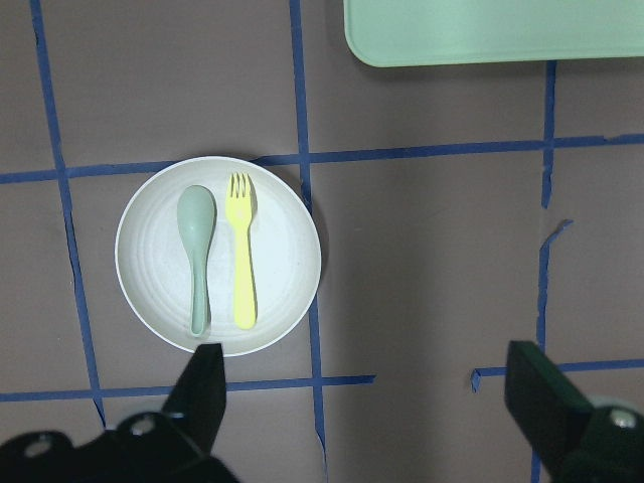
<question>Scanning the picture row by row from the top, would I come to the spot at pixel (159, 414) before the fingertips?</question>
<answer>no</answer>
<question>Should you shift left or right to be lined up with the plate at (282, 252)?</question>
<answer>left</answer>
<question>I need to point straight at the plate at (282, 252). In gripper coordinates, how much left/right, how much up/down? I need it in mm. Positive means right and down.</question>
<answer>(-67, 40)</answer>
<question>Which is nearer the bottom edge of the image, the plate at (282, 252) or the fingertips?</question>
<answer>the fingertips</answer>
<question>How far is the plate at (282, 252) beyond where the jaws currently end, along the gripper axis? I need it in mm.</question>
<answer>317</answer>
